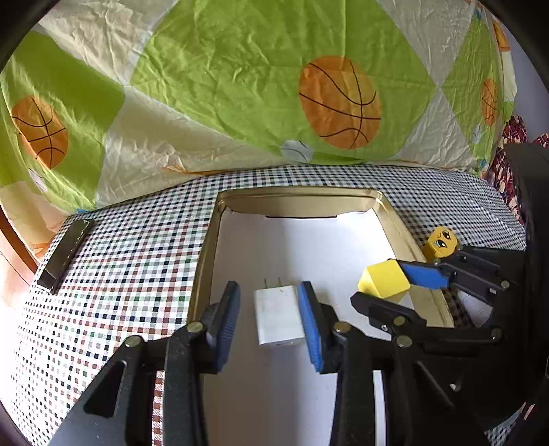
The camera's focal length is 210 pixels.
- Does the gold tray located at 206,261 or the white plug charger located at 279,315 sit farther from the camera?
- I'd go with the gold tray.
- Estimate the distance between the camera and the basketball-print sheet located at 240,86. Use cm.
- Its depth is about 22.7 centimeters.
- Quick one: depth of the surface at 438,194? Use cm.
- It's roughly 31.6 centimeters from the lens.
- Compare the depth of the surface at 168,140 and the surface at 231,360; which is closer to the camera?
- It's the surface at 231,360.
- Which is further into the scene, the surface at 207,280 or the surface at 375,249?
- The surface at 375,249, it's more distant.
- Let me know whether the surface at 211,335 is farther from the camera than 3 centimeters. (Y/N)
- Y
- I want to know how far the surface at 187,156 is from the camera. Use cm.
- Depth: 30.4 centimeters.
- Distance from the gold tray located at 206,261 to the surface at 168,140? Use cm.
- My estimate is 21.9 centimeters.
